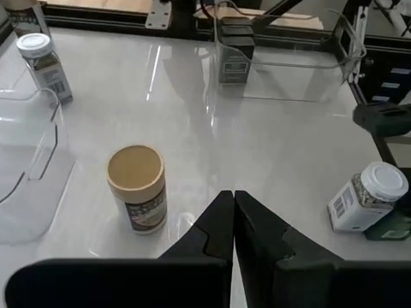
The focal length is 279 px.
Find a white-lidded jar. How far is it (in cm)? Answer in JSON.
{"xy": [367, 197], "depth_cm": 29.7}
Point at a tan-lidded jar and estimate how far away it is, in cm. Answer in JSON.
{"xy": [138, 188], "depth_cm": 26.3}
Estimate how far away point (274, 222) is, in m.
0.076
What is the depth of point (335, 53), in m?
0.634
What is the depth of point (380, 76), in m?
0.691
